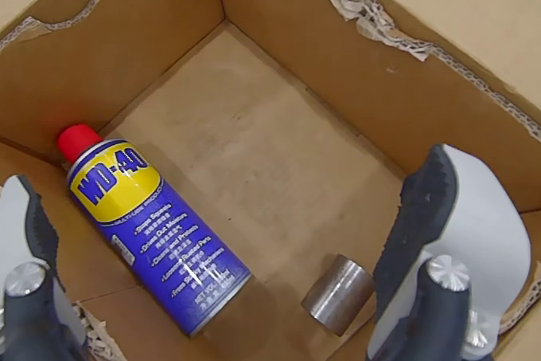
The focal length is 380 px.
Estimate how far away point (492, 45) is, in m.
0.187
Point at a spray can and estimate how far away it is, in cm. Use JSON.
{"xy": [161, 238], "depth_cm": 27.2}
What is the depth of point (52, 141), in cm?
32.2
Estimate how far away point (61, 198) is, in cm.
28.8
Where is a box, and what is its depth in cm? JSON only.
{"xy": [313, 7], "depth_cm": 24.7}
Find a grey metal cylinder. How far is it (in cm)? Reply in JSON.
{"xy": [335, 300], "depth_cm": 27.9}
